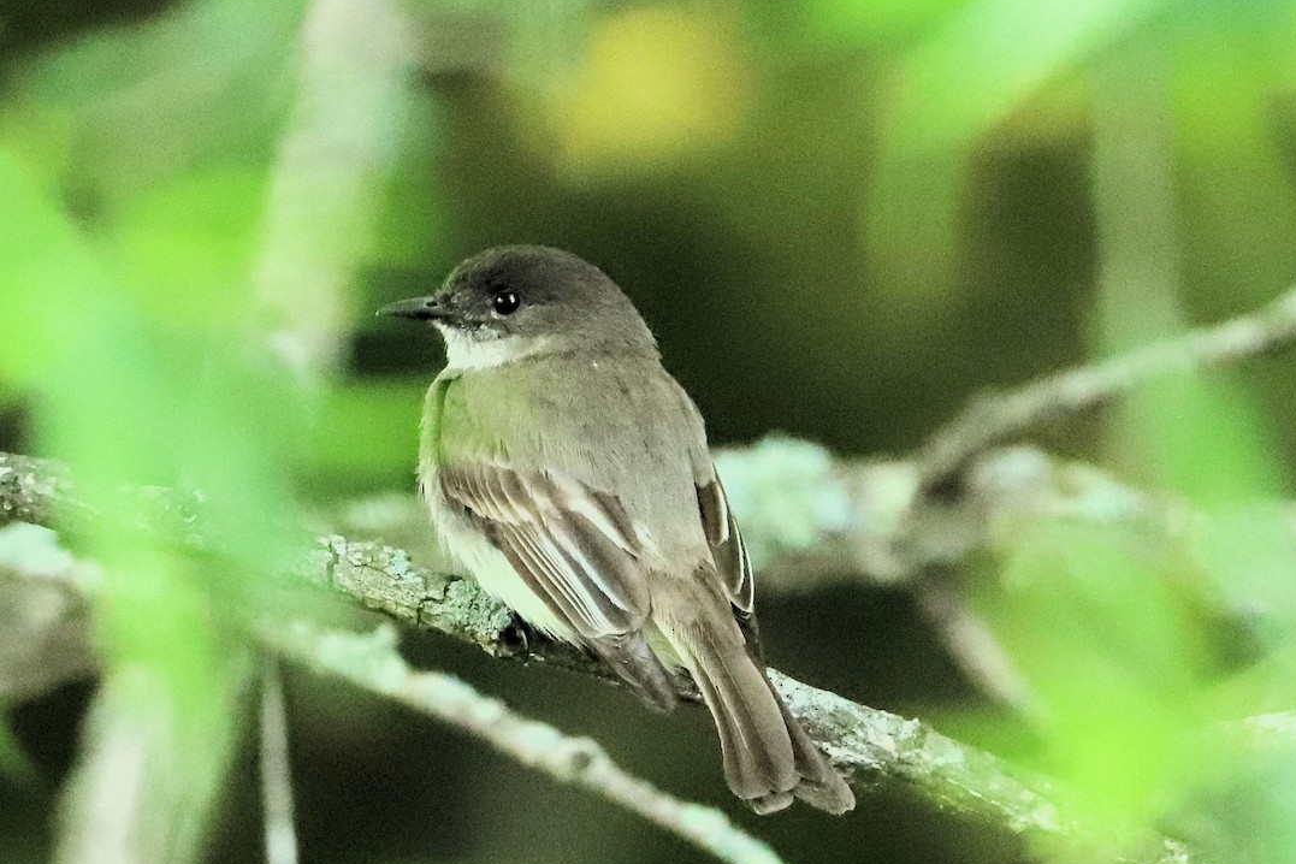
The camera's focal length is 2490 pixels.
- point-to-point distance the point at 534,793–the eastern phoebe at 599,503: 0.115 m.
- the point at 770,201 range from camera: 0.657 m.
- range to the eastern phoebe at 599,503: 0.529 m.
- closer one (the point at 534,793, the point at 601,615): The point at 601,615.
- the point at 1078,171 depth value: 0.646 m.
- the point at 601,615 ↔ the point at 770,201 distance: 0.192 m.
